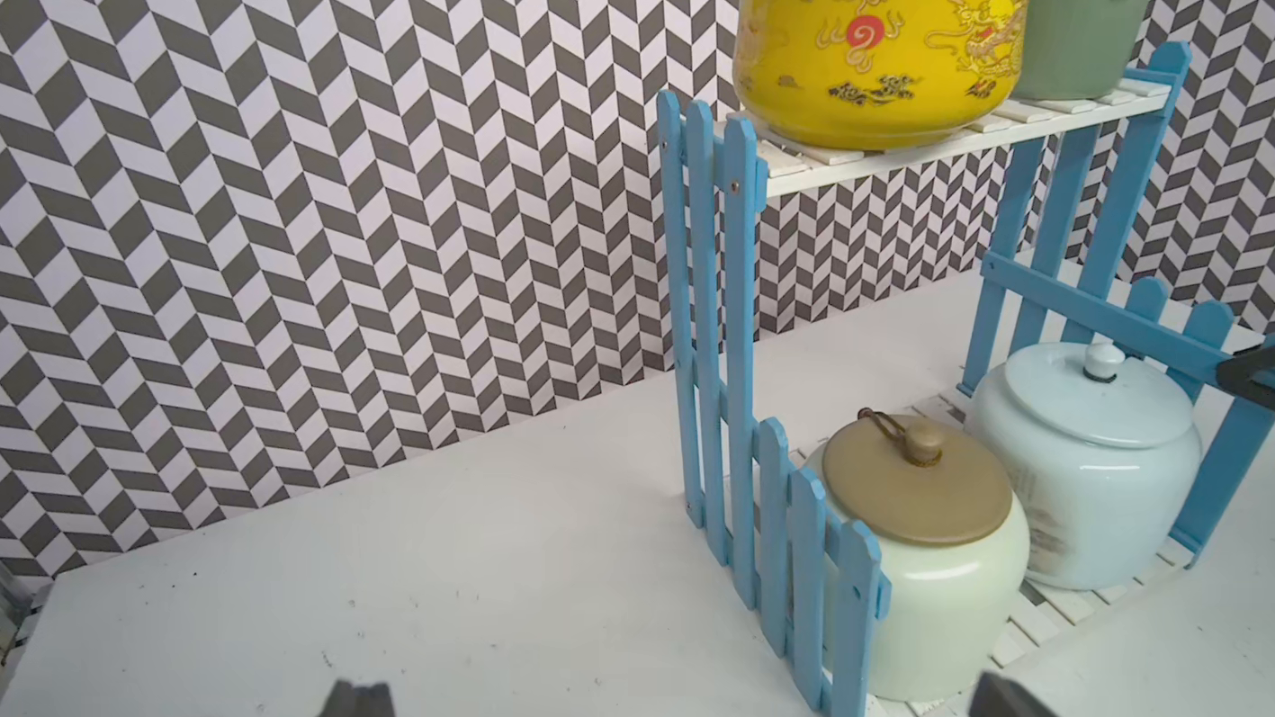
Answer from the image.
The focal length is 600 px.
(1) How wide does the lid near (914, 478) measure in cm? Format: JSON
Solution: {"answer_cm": 6.6}
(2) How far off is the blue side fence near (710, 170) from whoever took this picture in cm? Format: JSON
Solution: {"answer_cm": 28.9}
